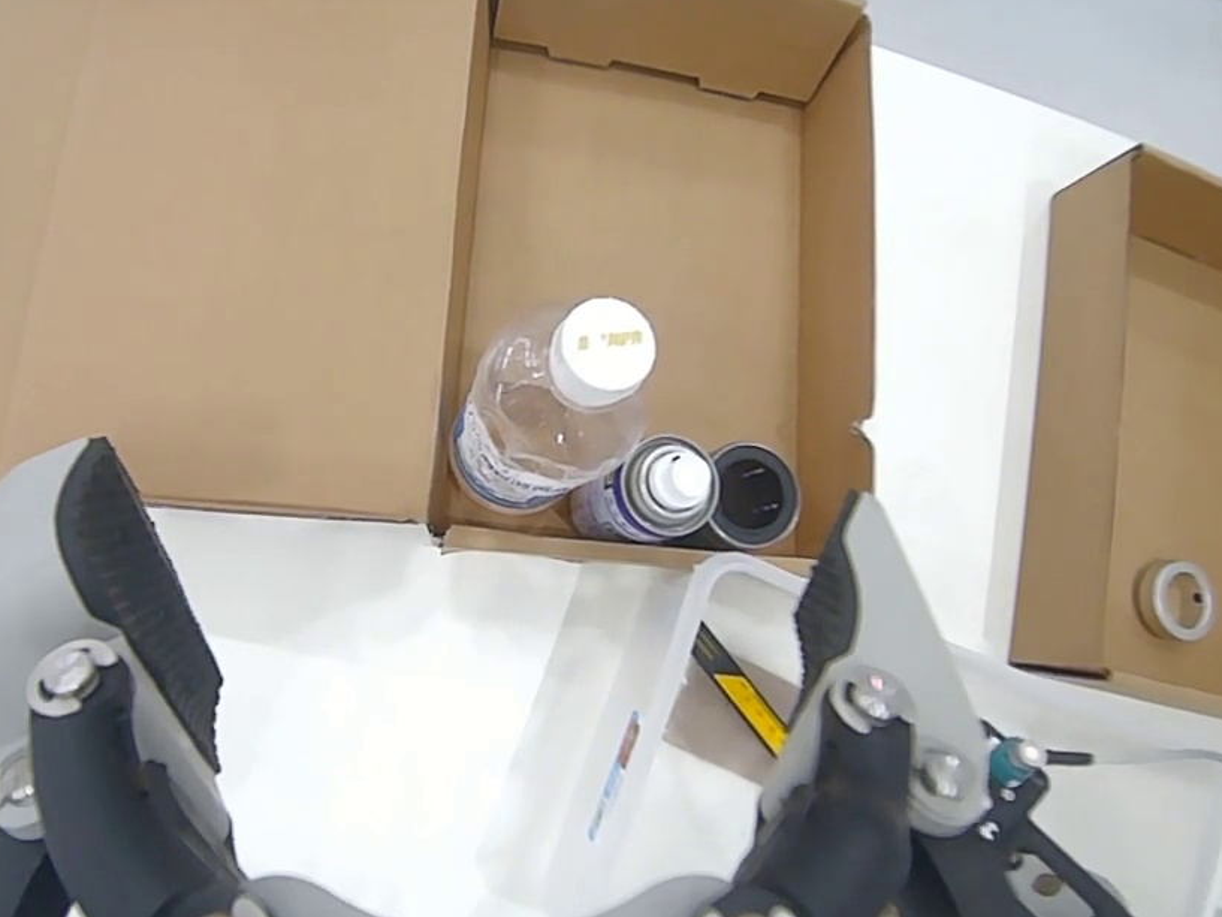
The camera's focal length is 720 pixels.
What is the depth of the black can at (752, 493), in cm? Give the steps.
Real span ≈ 5.2 cm
Edge pixels: (728, 549), (772, 450)
Apparent span = √((772 − 728)² + (549 − 450)²) = 108 px
Depth = focal length × real span / apparent span = 720 × 5.2 / 108 = 34.7 cm
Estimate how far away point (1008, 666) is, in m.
0.417
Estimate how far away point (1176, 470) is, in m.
0.458
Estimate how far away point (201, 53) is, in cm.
36.8
